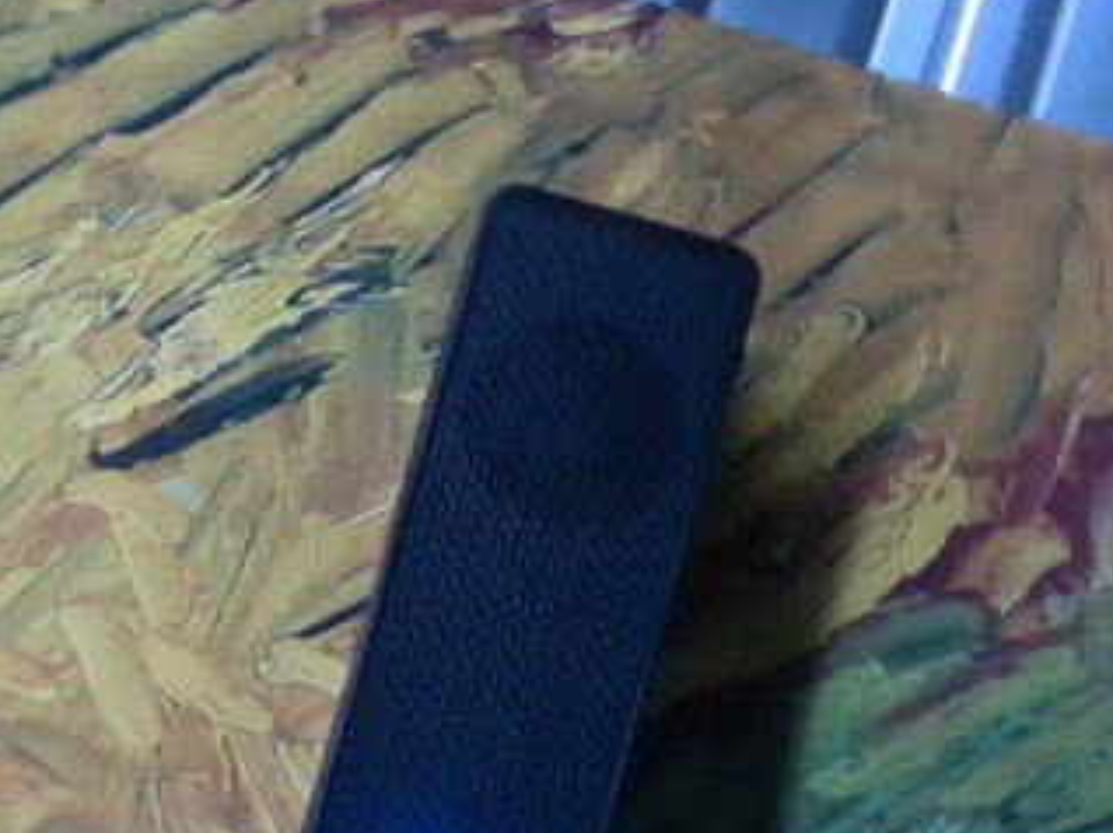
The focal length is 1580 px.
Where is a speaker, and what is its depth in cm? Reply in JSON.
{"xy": [568, 442], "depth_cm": 31.3}
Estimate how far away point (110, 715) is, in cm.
37.3
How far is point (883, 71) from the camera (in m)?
0.375
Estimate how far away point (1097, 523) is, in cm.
36.0
